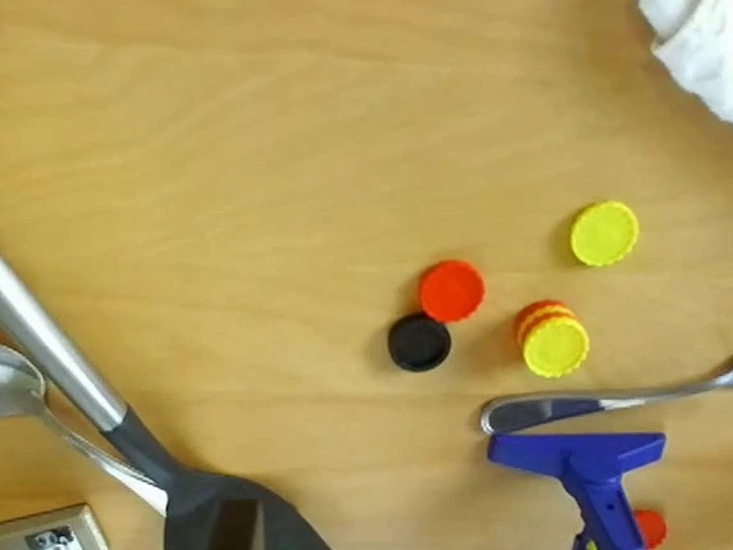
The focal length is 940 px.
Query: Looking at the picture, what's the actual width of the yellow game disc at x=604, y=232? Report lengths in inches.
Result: 1.3in
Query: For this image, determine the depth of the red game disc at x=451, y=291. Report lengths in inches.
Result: 17.9in
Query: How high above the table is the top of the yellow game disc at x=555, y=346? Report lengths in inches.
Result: 0.7in
